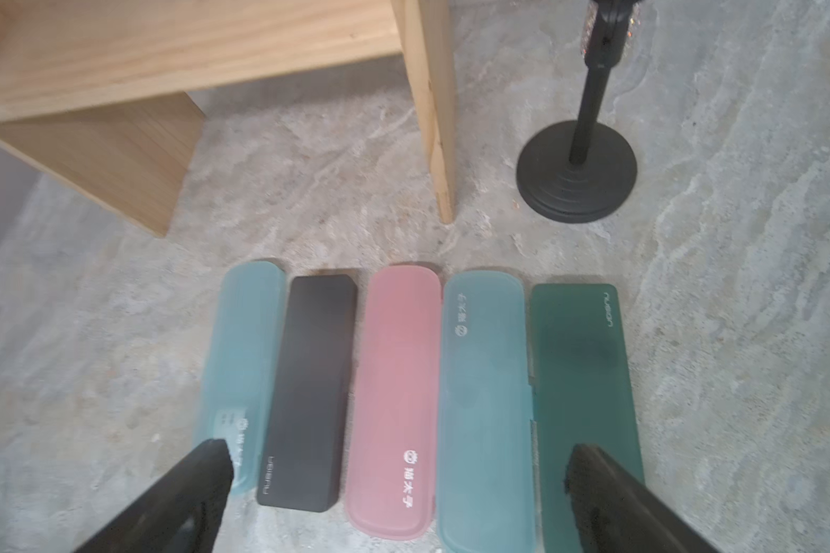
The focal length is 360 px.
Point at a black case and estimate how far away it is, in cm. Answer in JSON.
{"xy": [301, 461], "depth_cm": 31.7}
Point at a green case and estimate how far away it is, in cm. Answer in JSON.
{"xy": [583, 404], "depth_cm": 28.0}
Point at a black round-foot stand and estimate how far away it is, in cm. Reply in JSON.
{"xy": [569, 192], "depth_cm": 35.3}
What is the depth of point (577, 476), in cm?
9.0
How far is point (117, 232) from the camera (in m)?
0.51
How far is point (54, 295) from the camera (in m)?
0.50
